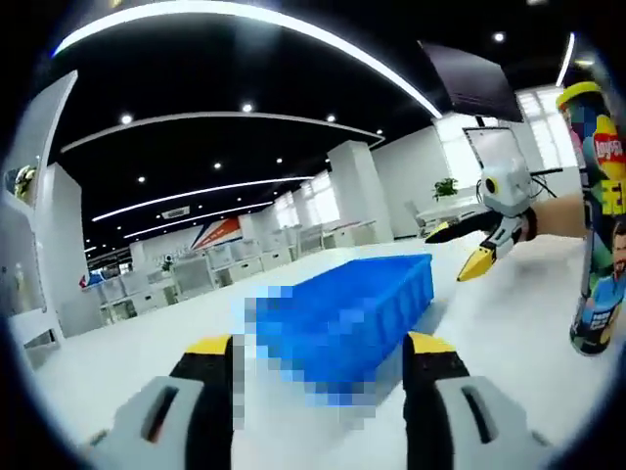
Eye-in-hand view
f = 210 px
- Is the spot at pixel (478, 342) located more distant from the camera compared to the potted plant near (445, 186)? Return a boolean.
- false
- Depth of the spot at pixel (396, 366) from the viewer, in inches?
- 6.8 inches
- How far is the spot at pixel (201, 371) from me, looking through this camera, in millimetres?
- 61 millimetres
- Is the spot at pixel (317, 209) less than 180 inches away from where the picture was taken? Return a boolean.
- false
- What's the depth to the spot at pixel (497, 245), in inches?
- 7.7 inches
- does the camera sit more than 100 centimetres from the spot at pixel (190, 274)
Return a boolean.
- true
